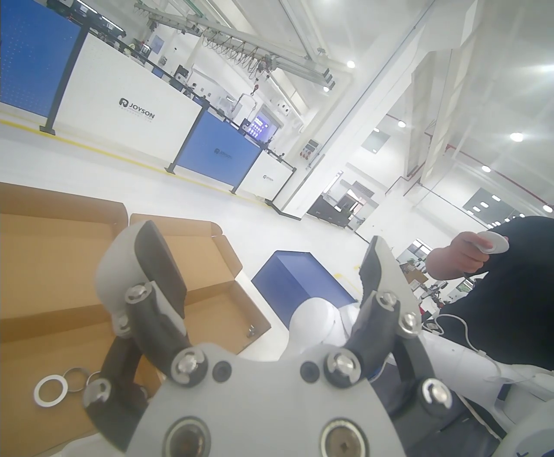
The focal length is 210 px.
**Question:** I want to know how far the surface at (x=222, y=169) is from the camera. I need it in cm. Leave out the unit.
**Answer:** 365

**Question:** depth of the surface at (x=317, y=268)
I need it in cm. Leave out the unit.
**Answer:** 123

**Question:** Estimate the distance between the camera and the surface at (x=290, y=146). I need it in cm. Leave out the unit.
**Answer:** 526

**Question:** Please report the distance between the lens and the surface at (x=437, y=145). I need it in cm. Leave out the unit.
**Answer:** 569

